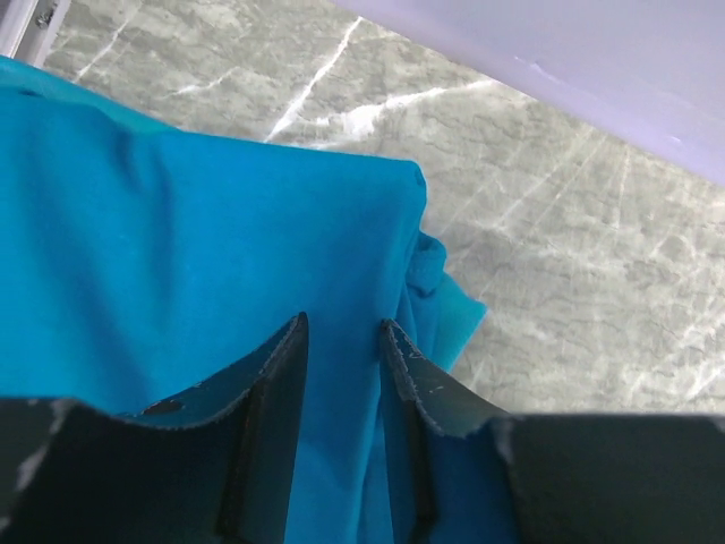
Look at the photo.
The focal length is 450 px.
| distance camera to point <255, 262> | 16.1 cm |
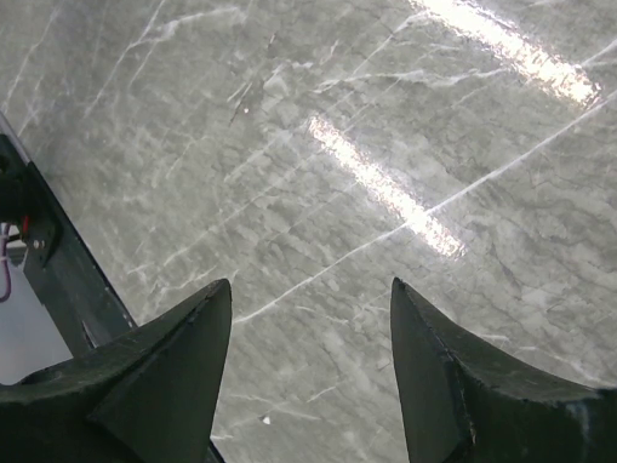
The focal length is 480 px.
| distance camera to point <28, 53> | 59.5 cm |
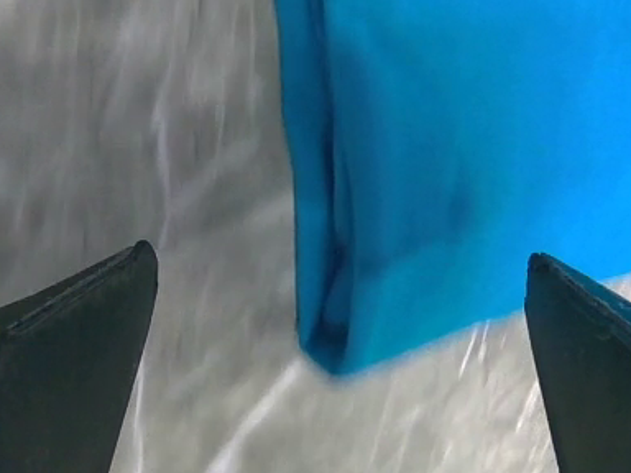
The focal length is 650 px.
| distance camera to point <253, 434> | 21.3 cm |
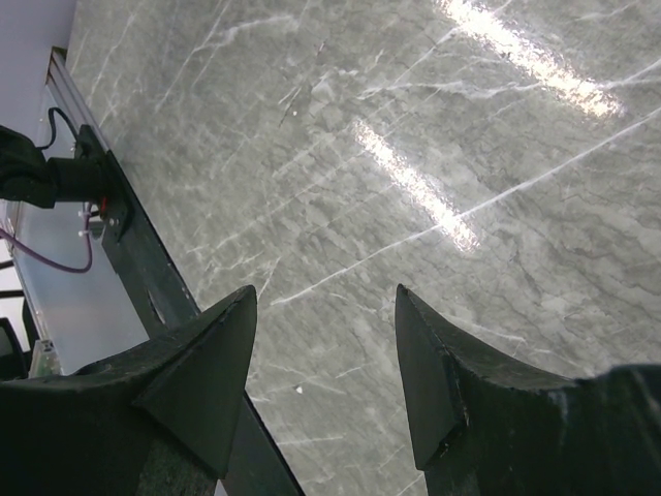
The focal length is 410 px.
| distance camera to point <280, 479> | 39.7 cm |
